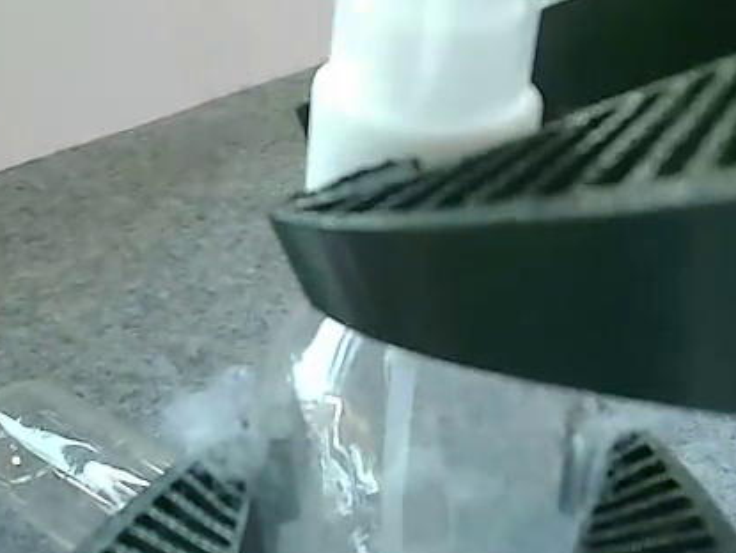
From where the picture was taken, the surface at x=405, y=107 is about 0.090 m away.
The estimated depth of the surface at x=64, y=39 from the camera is 0.478 m.
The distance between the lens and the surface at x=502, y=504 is 0.109 m.
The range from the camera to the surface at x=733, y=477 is 0.289 m.
